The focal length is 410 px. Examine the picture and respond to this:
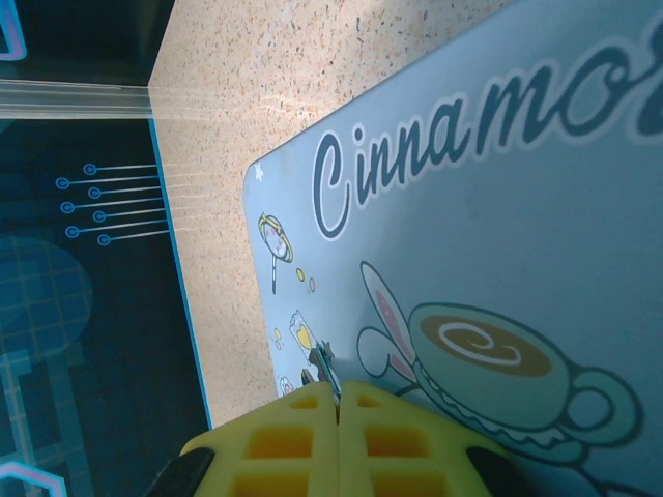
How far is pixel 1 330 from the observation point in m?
0.550

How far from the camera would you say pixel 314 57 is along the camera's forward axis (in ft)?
0.726

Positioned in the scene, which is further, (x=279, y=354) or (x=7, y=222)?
(x=7, y=222)

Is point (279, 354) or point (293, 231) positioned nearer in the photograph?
point (293, 231)

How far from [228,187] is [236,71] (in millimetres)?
102

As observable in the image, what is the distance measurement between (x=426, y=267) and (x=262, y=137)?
0.815ft

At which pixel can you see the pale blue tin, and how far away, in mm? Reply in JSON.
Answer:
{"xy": [496, 238], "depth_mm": 57}

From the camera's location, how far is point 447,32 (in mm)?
148

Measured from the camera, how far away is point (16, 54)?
1.634ft

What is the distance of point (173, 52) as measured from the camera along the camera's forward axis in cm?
45.0

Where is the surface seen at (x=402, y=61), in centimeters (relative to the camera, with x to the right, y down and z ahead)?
(2.9, -7.9, 16.8)

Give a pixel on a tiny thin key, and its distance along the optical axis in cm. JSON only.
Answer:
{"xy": [324, 369], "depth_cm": 10.7}

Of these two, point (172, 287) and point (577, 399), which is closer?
point (577, 399)

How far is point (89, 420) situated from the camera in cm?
59.5

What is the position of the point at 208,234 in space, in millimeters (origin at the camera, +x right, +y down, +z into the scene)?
(-138, -20, 449)

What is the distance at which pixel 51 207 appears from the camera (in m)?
0.589

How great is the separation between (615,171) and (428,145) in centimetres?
2.7

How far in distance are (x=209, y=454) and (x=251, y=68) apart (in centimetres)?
28.4

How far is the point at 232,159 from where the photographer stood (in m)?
0.350
